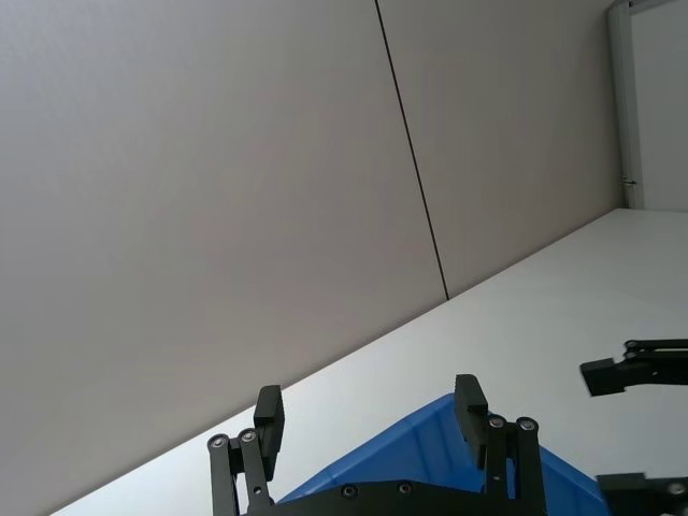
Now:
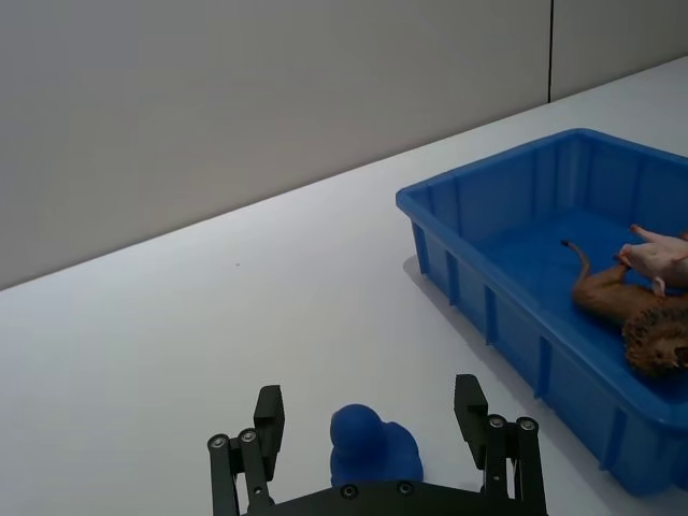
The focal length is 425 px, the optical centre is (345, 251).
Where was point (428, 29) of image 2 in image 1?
[316, 261]
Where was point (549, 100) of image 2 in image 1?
[448, 297]
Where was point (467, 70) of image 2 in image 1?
[361, 288]
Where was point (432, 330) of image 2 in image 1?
out of view
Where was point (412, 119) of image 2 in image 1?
[315, 342]
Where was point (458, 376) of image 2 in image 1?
on the gripper
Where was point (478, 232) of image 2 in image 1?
out of view
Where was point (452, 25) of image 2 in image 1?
[339, 253]
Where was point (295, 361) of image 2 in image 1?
out of view
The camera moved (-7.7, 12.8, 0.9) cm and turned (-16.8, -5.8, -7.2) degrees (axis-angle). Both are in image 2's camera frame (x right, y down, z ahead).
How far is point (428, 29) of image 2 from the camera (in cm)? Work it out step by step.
Same point in image 1: (316, 261)
Lens distortion: small
Without the rotation = (316, 261) rotated by (16.8, 5.8, 7.2) degrees = (366, 133)
Shift in y = 133 - 29 = 104 px
Pixels from centre = 133 - 251 = -118 px
Depth = (focal length * move down - pixels from centre * move ahead) / shift = (425 * 12.8 - (-118) * 0.9) / 104 = (5440 - (-106.2)) / 104 = 5546.2 / 104 = 53.3 cm
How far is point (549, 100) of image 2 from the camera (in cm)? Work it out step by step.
Same point in image 1: (448, 297)
Lens distortion: small
Without the rotation = (448, 297) rotated by (16.8, 5.8, 7.2) degrees = (497, 187)
Shift in y = 187 - 100 = 87 px
Pixels from centre = 187 - 251 = -64 px
Depth = (focal length * move down - pixels from centre * move ahead) / shift = (425 * 12.8 - (-64) * 0.9) / 87 = (5440 - (-57.6)) / 87 = 5497.6 / 87 = 63.2 cm
